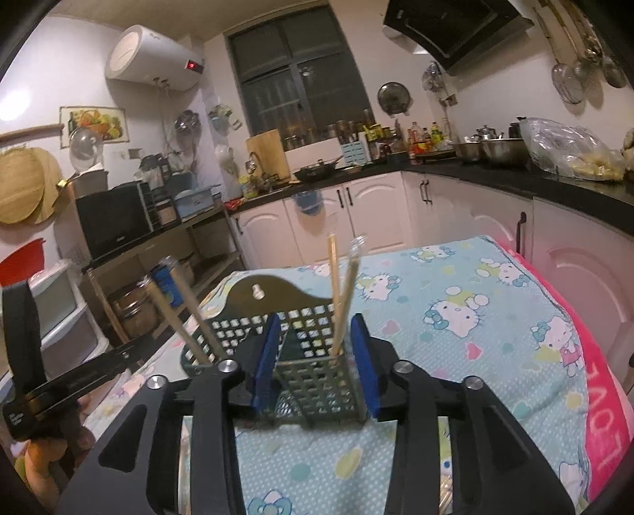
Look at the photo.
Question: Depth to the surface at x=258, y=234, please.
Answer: Approximately 172.7 centimeters.

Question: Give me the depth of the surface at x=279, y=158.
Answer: Approximately 200.2 centimeters.

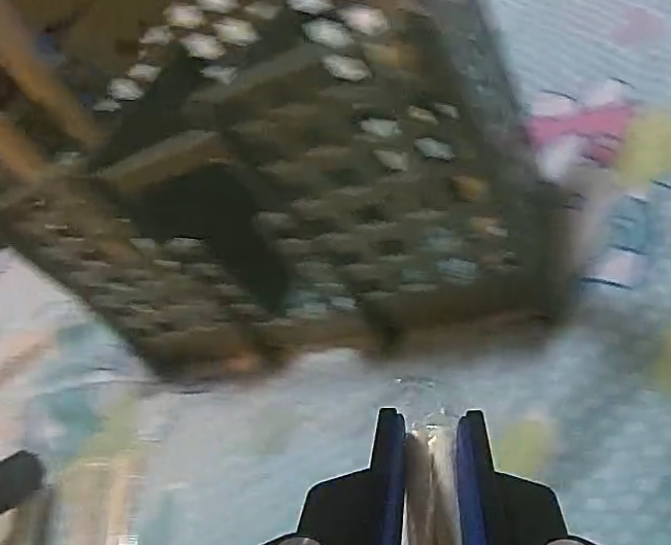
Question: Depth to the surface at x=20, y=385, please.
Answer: Approximately 32.8 centimeters.

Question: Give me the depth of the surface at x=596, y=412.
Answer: Approximately 15.6 centimeters.

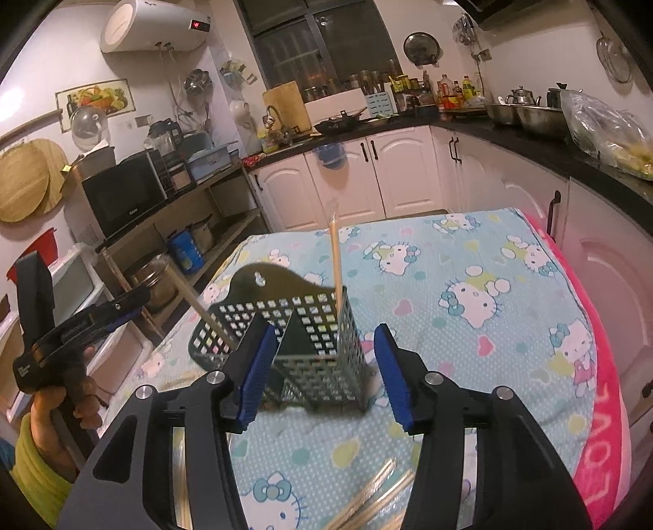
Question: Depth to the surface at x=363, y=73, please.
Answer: Approximately 156.1 centimeters.

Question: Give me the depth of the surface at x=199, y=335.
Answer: Approximately 26.0 centimeters.

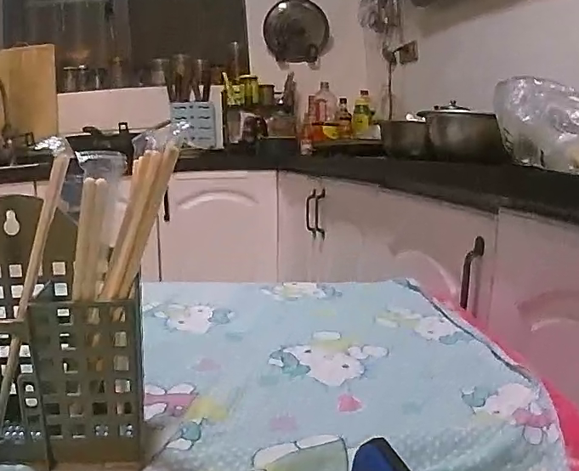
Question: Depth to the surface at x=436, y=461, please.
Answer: Approximately 29.5 centimeters.

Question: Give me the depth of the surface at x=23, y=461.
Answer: Approximately 26.7 centimeters.

